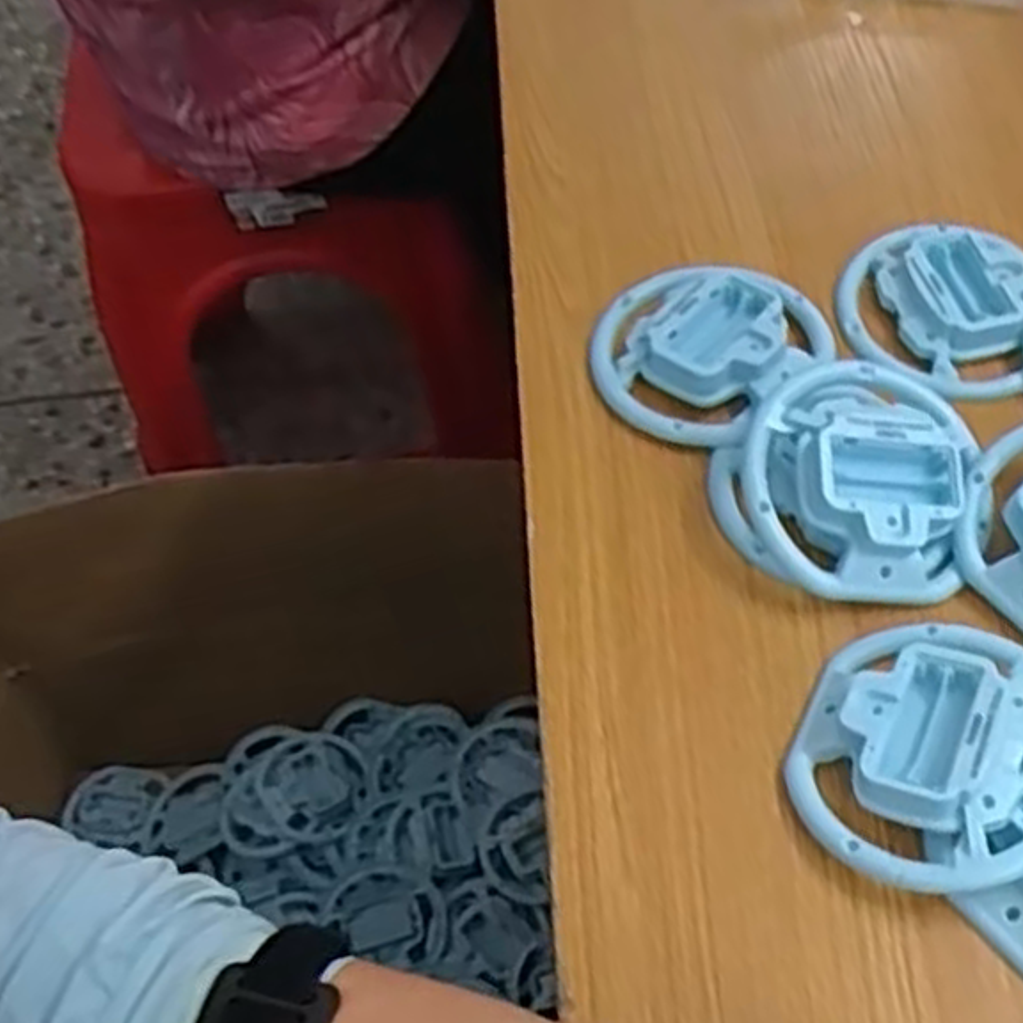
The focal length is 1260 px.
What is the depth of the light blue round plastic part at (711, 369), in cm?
54.4
